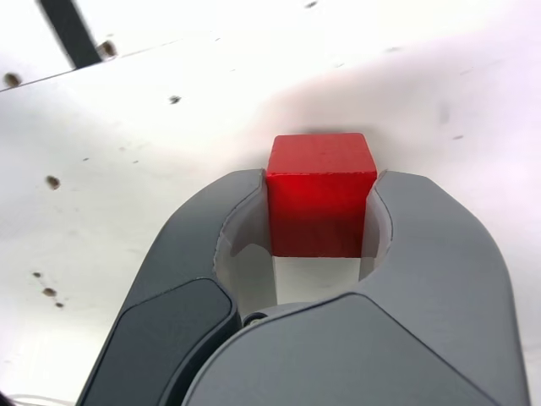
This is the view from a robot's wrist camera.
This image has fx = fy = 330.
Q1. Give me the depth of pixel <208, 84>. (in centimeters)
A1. 18.7 cm

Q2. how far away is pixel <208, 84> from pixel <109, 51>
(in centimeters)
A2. 5.6 cm

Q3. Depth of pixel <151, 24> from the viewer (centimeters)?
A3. 17.2 cm

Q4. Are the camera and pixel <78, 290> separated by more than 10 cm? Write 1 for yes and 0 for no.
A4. 1

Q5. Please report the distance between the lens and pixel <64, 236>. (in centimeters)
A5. 25.2 cm

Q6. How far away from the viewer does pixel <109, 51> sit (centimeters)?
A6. 18.0 cm

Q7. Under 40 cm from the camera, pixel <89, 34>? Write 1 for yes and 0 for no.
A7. 1

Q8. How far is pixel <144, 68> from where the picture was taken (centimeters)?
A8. 18.4 cm

